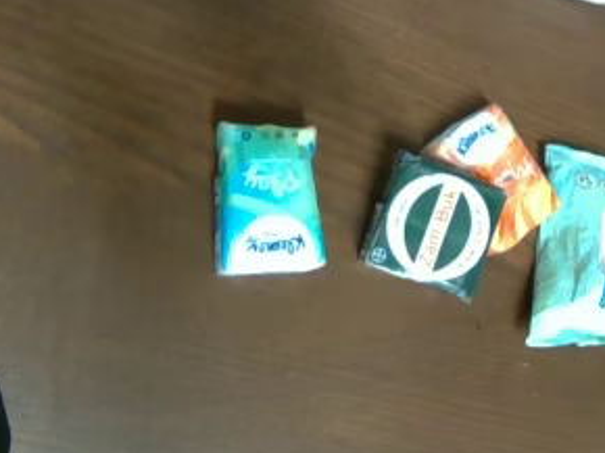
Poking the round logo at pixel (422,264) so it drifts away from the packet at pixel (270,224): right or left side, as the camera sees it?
left
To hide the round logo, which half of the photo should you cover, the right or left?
right
